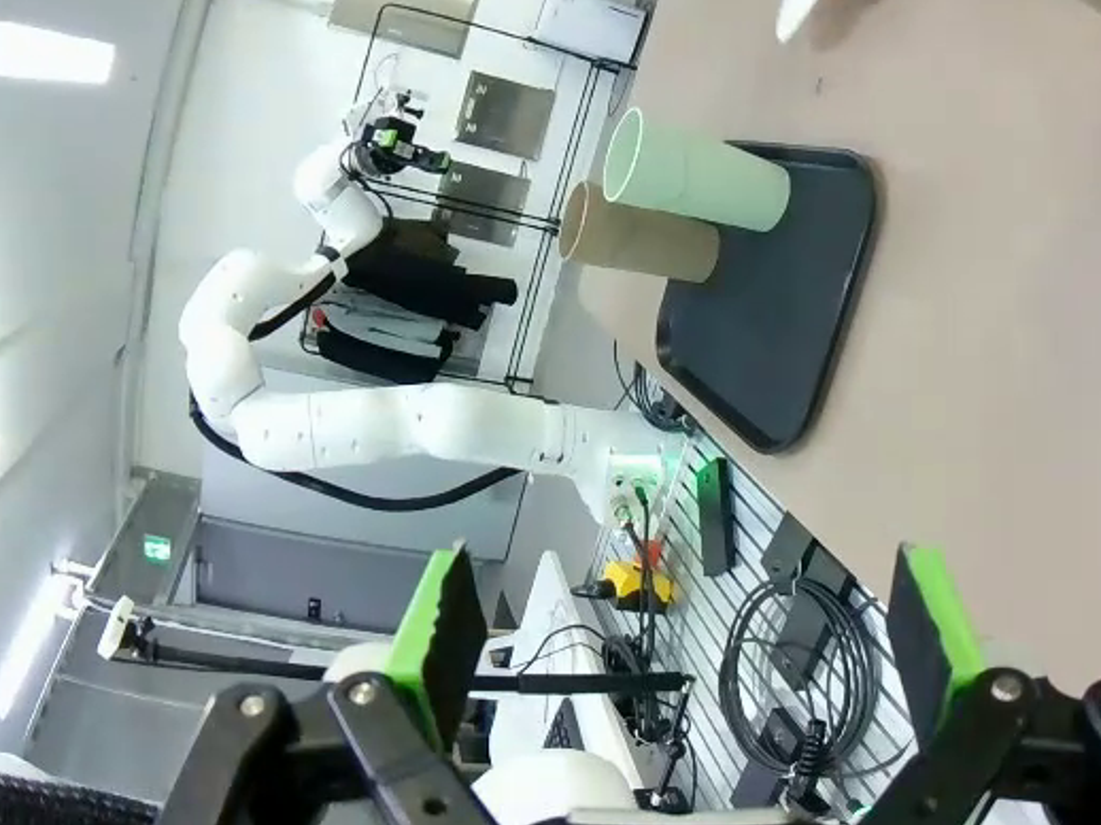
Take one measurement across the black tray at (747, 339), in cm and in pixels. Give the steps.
Physical size ≈ 26.5 cm
Edge pixels: (721, 419), (807, 147)
Apparent size = √((807 − 721)² + (419 − 147)²) = 285 px
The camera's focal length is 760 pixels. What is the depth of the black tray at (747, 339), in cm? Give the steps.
Distance = focal length × physical size ÷ apparent size = 760 × 26.5 ÷ 285 = 70.7 cm
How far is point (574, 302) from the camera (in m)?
4.397
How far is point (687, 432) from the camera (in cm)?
109.3
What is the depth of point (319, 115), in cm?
407.8
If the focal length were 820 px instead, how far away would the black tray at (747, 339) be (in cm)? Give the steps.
Distance = focal length × physical size ÷ apparent size = 820 × 26.5 ÷ 285 = 76.2 cm
